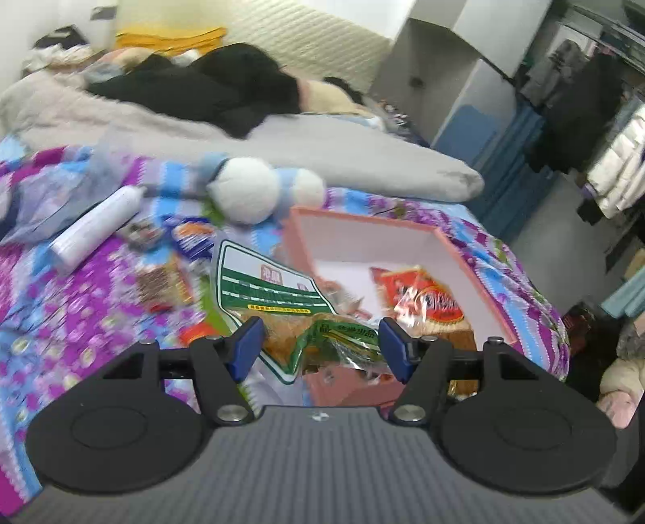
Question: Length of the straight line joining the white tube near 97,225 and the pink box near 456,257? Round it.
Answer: around 67 cm

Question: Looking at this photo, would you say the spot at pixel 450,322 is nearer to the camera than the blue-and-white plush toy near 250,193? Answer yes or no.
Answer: yes

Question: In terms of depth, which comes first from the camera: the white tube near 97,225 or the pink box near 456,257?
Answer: the white tube

